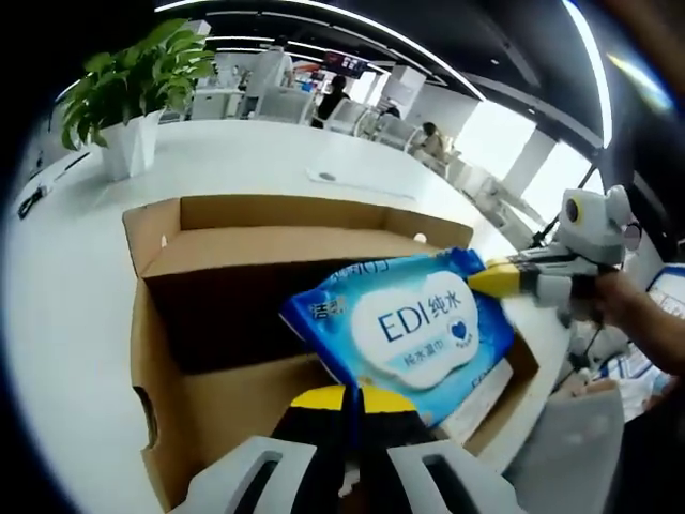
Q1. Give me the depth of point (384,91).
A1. 242.6 centimeters.

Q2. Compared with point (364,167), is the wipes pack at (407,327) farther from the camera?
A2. No.

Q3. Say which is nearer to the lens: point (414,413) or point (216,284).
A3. Point (414,413).

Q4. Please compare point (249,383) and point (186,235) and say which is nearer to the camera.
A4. Point (249,383).

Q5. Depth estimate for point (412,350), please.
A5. 13.0 centimeters.

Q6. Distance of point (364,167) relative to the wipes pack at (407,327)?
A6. 60.0 centimeters.

